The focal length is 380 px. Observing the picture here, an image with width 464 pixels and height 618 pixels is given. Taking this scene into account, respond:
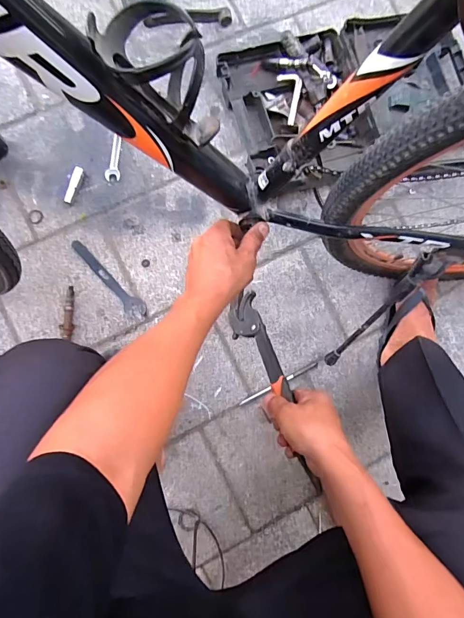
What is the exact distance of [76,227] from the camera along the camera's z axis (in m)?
0.804

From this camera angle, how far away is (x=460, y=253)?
1.900ft

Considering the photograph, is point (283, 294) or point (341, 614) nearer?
point (341, 614)

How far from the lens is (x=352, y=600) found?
1.437 feet

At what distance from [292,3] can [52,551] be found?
1.104 m

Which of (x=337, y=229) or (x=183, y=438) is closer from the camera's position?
(x=337, y=229)

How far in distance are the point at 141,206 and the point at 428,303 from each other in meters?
0.657

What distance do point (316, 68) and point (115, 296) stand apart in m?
0.645

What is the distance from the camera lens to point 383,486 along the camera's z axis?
0.798m

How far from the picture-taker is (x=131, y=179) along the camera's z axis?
2.698 ft

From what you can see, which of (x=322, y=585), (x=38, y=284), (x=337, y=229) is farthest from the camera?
(x=38, y=284)

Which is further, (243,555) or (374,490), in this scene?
(243,555)

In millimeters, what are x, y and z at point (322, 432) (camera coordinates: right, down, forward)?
(108, 147, 450)

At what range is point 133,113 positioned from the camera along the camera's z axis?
0.348 metres

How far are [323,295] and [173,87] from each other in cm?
58.4

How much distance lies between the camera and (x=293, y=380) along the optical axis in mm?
839

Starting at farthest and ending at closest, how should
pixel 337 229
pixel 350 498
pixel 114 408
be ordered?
pixel 337 229 → pixel 350 498 → pixel 114 408

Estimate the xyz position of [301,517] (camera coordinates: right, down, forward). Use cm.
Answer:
(14.9, 44.5, 80.9)

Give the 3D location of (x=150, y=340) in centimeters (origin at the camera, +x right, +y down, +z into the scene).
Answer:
(-7.8, 3.1, 36.7)

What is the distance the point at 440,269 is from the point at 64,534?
611 millimetres

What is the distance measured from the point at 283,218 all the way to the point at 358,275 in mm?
393

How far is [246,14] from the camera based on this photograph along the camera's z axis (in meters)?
0.872

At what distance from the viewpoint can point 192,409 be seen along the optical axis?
0.806 metres
